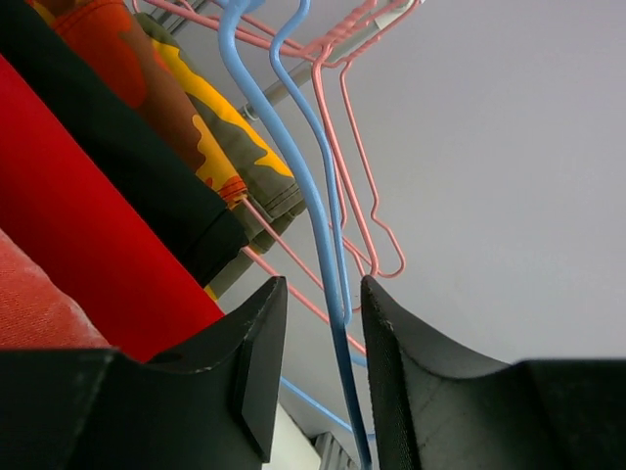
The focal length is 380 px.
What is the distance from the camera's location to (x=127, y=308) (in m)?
0.188

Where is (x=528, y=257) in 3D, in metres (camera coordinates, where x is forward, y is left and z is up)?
(0.535, -0.297, -0.030)

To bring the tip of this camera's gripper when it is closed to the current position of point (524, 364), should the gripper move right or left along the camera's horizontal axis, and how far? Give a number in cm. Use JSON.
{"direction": "right", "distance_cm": 1.7}

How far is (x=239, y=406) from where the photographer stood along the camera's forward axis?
7.6cm

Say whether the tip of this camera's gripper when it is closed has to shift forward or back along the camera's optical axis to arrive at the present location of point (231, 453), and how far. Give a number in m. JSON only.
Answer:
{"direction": "back", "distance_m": 0.074}

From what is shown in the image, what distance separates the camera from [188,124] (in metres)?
0.319

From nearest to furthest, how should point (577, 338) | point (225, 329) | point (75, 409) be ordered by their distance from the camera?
1. point (75, 409)
2. point (225, 329)
3. point (577, 338)

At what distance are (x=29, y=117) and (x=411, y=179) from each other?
445mm

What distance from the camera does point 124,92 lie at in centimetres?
31.4

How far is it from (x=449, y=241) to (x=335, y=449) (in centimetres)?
46.9

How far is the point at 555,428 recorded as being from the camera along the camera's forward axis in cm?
3.0

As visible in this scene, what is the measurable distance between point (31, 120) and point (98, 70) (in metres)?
0.154

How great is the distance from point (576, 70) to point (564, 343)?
0.378 meters

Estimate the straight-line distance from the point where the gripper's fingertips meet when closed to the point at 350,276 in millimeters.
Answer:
477

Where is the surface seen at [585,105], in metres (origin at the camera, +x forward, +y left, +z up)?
(0.451, -0.319, 0.156)

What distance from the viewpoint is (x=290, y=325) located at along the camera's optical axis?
2.220 ft

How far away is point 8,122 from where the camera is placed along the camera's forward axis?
0.581 ft

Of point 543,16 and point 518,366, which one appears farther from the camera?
point 543,16

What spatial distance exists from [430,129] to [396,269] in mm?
212

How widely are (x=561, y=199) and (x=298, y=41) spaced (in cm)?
40.9

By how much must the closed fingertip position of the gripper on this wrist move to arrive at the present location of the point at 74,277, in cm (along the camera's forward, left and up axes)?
(3.5, 11.9, -0.1)

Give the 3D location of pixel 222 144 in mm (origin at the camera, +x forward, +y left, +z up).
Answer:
(393, 98, 94)

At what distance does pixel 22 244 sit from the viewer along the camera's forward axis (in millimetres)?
180

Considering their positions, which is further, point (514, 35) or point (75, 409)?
point (514, 35)

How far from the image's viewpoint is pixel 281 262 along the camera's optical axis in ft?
2.096

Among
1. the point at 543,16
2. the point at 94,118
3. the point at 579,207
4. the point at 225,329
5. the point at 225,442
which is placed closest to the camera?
the point at 225,442

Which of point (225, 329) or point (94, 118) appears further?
point (94, 118)
